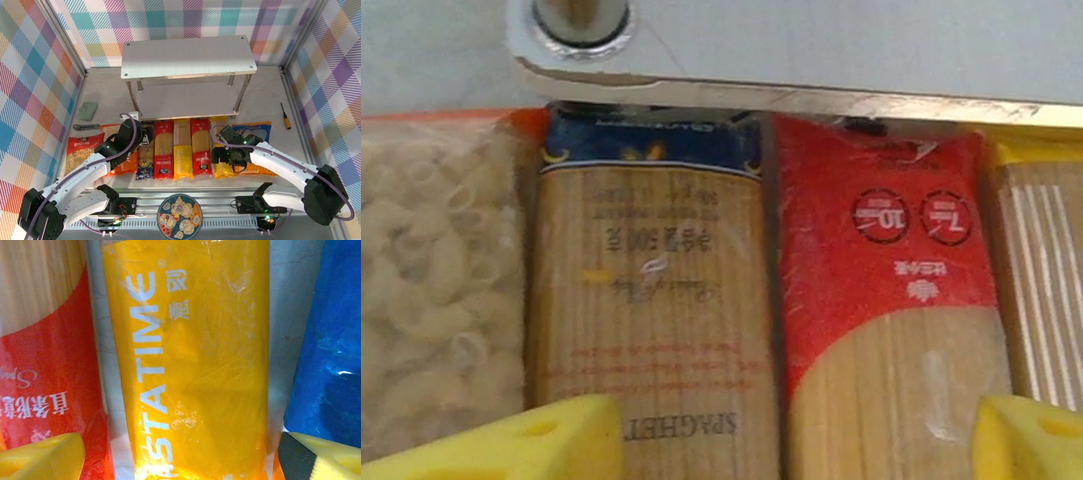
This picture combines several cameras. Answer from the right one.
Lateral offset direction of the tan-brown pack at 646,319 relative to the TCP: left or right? Confirmed: left.
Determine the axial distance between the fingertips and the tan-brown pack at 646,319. That'd be 9.3 cm.
